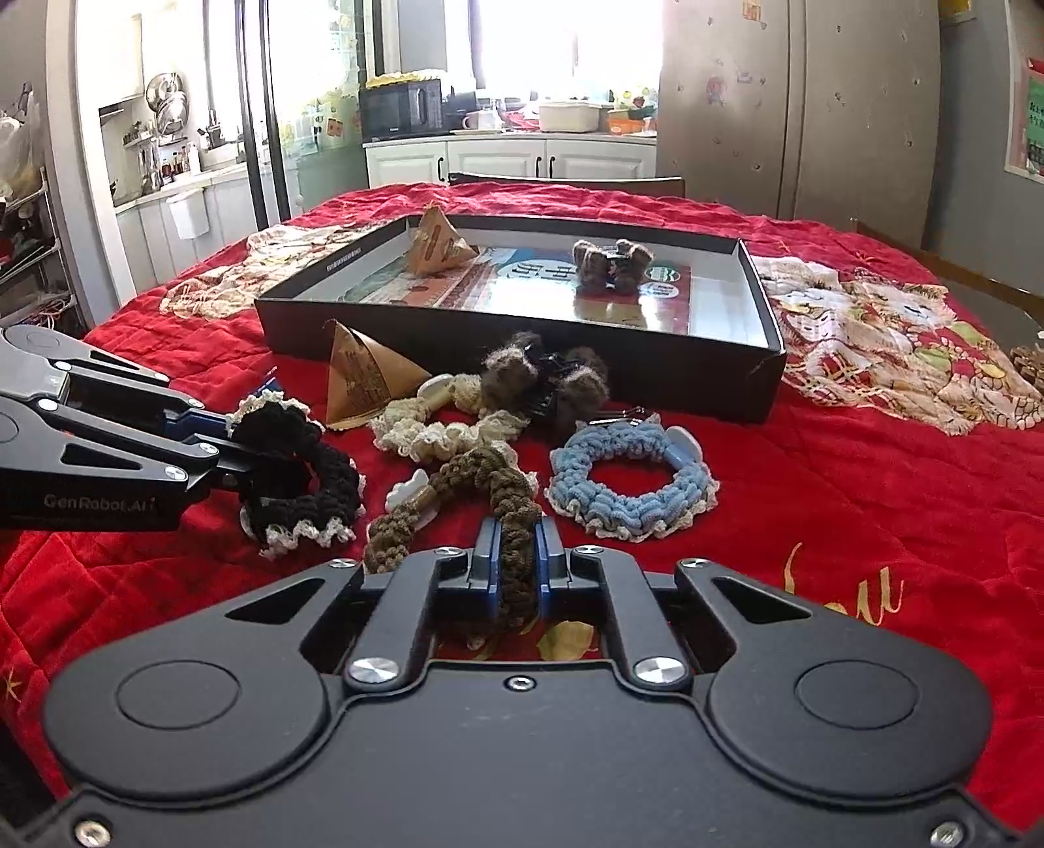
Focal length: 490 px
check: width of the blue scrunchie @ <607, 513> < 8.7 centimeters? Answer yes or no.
yes
